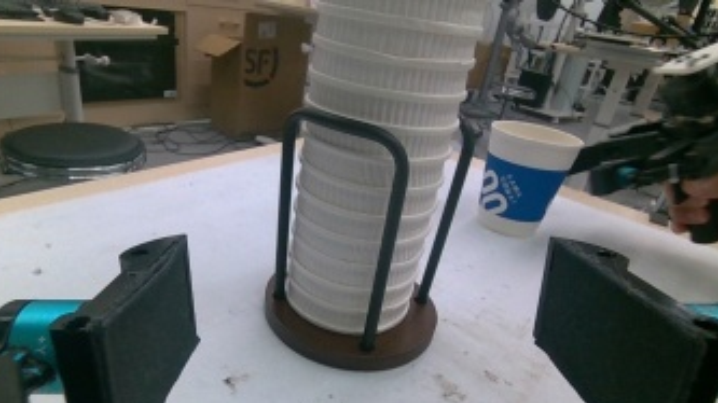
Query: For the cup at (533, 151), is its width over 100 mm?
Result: No.
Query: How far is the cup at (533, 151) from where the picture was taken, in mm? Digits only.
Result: 392
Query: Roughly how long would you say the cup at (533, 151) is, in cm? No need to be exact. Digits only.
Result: 11
